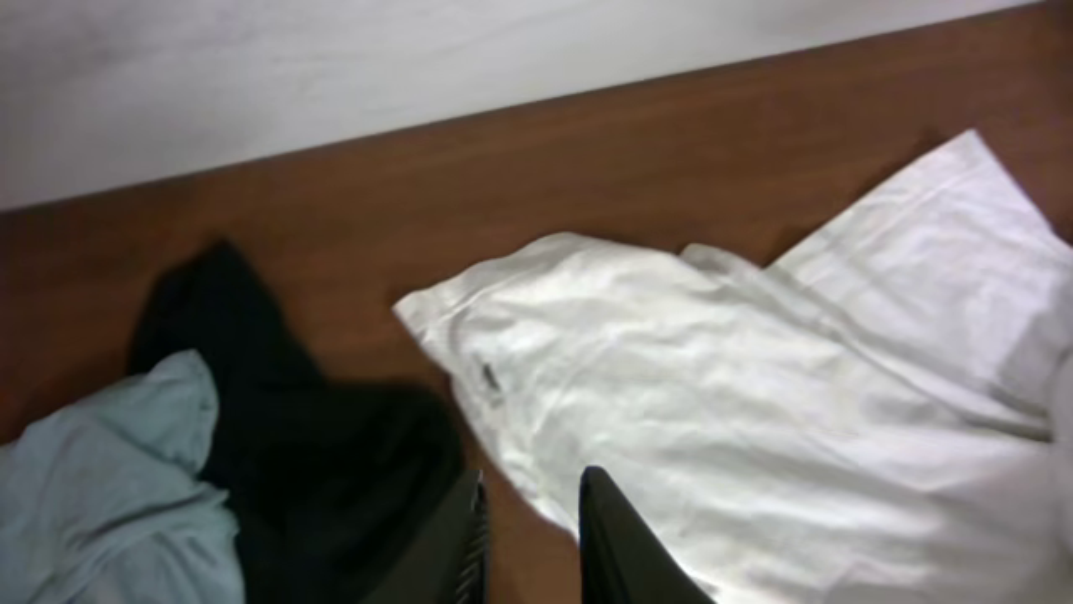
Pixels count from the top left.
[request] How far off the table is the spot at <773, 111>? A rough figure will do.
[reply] It's 0.00 m up.
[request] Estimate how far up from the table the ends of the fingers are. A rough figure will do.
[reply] I'd estimate 0.25 m.
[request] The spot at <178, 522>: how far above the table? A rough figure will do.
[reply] It's 0.04 m up.
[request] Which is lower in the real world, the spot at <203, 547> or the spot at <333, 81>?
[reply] It's the spot at <203, 547>.
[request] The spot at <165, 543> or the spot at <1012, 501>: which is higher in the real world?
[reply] It's the spot at <165, 543>.
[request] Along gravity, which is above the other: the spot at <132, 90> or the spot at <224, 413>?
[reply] It's the spot at <132, 90>.
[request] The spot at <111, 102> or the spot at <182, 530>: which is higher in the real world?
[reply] It's the spot at <111, 102>.
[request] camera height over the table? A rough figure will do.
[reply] It's 0.35 m up.
